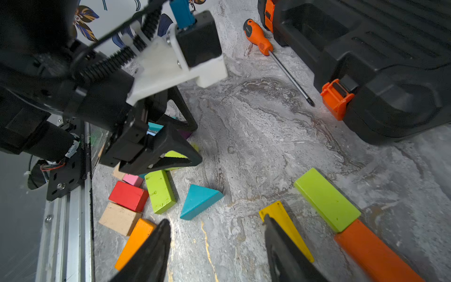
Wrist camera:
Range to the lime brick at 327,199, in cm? 17.6
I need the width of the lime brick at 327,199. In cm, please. 3.3
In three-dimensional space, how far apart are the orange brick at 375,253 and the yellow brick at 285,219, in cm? 7.8
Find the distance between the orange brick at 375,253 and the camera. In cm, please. 14.6
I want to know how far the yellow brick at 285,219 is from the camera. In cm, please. 17.6
